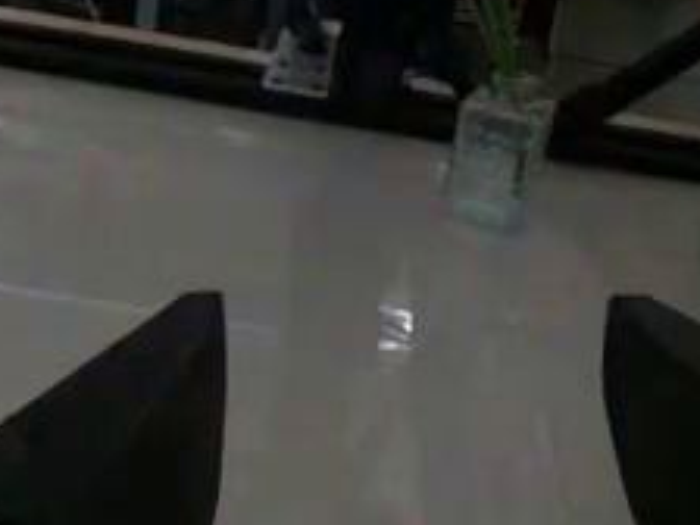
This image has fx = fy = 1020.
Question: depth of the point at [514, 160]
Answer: about 60.6 cm

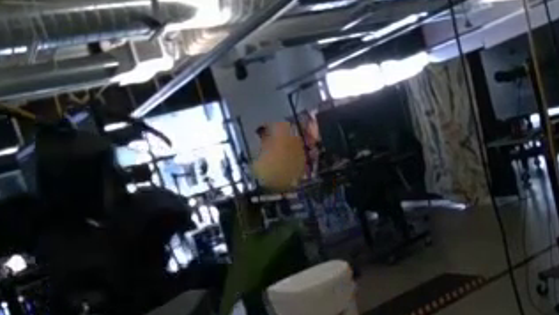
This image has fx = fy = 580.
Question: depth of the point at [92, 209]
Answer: about 49.6 cm

